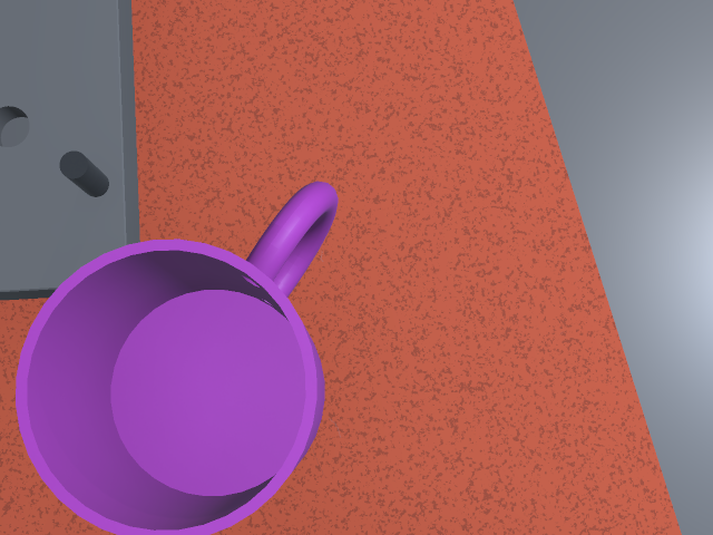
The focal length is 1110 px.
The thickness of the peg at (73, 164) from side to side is 0.009 metres.
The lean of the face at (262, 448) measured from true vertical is 90°.
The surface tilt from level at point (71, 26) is 0°.
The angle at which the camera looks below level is 83°.
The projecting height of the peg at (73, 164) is 0.032 metres.
